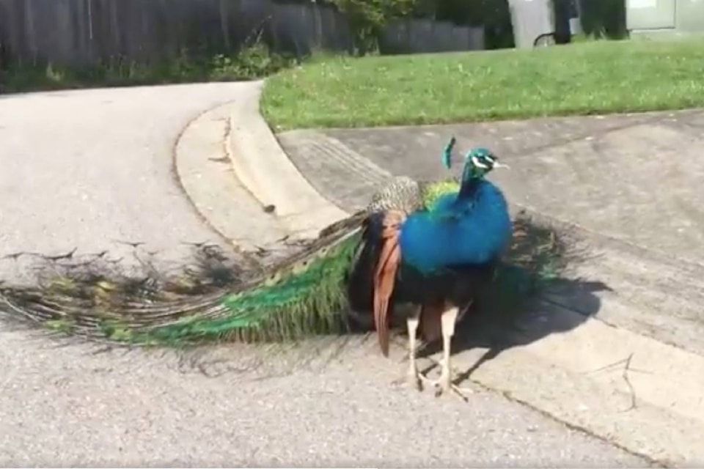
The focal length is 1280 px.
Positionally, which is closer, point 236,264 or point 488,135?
point 236,264

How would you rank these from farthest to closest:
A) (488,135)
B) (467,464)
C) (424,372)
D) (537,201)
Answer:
(488,135)
(537,201)
(424,372)
(467,464)

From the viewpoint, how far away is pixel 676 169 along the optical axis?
26.3ft

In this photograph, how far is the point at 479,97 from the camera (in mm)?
10547

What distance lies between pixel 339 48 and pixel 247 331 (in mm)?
21743

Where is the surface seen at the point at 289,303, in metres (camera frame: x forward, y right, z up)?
(5.11, -0.25, -0.27)

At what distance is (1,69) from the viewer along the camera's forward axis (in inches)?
741

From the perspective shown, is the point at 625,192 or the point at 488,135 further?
the point at 488,135

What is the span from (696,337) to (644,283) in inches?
27.0

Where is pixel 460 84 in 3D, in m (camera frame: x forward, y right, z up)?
(11.43, 0.97, 1.34)

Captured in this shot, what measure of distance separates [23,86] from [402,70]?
7246mm

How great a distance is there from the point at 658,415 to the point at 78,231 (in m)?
3.87

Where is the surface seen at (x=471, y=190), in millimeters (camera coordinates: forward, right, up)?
(4641, 435, 158)

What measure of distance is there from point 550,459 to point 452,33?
26.5 m

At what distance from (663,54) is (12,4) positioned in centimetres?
1088

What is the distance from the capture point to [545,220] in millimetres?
6633

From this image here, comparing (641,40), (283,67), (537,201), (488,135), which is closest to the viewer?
(537,201)

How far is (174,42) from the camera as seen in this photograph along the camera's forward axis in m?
22.8

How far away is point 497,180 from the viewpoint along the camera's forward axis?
7.84 meters

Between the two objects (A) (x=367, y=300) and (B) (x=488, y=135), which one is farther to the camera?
(B) (x=488, y=135)

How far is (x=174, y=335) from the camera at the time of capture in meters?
5.17

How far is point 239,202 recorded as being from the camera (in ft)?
26.3

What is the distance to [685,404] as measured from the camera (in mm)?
4625
